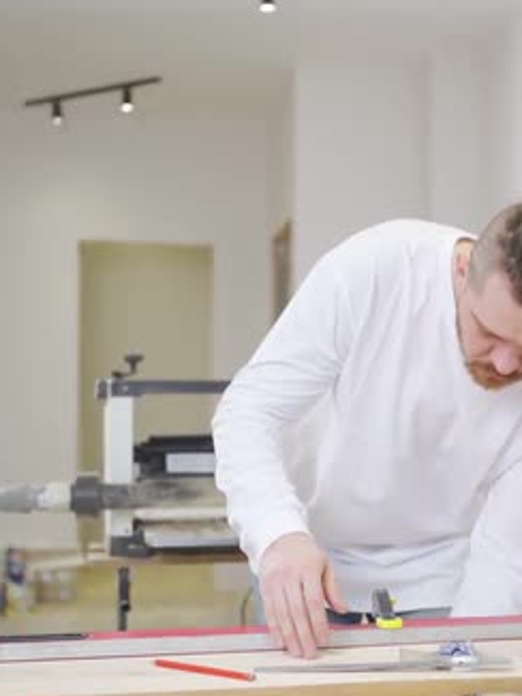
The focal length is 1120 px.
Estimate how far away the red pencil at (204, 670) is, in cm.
124.5
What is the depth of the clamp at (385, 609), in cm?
144.3
